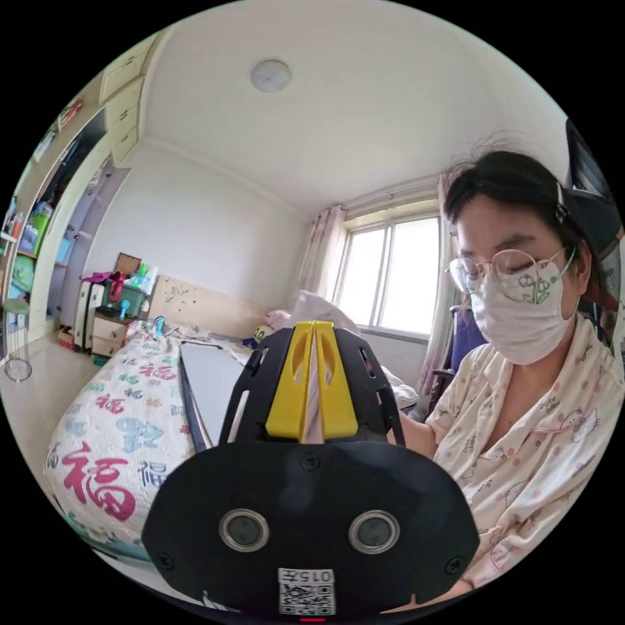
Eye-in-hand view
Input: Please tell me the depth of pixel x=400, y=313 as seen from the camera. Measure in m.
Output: 2.938m
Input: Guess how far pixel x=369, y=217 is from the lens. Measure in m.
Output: 3.678m
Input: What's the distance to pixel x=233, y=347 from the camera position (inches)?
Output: 118.1in
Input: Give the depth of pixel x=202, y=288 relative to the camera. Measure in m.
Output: 3.236m
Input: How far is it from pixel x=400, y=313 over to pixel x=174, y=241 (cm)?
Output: 442.9cm
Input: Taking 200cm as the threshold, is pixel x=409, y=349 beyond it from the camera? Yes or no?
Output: Yes
